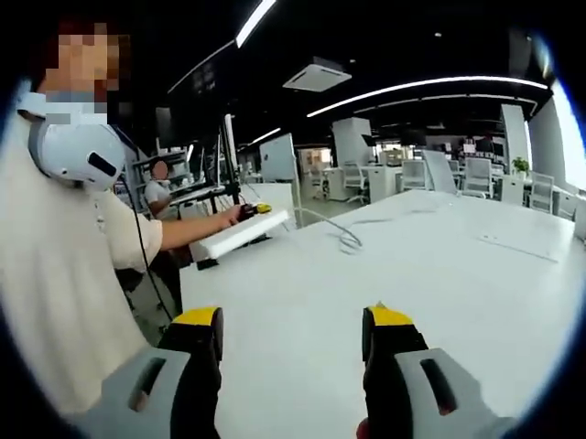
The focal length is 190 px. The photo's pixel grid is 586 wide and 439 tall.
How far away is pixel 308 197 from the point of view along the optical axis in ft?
16.768

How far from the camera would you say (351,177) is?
384.8cm

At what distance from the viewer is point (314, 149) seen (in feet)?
16.787

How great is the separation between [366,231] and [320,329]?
0.334m

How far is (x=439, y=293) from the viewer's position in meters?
0.204

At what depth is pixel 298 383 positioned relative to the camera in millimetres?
131

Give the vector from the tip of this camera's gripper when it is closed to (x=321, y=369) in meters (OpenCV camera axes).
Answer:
(0.017, 0.087, 0.018)

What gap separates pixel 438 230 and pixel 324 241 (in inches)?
12.23

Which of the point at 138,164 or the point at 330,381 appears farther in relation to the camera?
the point at 138,164

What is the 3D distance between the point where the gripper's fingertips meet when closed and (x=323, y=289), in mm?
160

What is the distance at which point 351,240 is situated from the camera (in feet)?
1.430

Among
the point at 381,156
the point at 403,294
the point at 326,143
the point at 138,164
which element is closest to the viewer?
the point at 403,294

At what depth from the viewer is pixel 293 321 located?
21.9 cm

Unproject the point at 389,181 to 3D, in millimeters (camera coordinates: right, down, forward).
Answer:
(1843, -770, 3279)

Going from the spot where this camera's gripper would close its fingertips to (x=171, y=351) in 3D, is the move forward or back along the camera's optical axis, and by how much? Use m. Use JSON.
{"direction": "back", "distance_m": 0.073}

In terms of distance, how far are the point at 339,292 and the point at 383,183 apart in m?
3.511

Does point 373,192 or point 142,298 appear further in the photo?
point 373,192

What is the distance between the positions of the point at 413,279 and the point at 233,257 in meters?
0.371

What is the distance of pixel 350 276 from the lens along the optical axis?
29.8cm

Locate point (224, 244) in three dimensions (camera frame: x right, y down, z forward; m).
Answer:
(-0.149, 0.050, 0.406)

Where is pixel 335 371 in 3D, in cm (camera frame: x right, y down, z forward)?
(4.1, 14.2, 13.9)

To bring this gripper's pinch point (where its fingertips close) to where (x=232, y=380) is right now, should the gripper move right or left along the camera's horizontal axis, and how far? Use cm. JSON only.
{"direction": "left", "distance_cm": 7.1}

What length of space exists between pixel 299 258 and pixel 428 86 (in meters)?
5.111

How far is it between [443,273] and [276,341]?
27.9cm

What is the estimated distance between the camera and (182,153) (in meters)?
3.862

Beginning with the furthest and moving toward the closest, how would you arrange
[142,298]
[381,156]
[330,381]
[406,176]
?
[381,156] → [406,176] → [142,298] → [330,381]
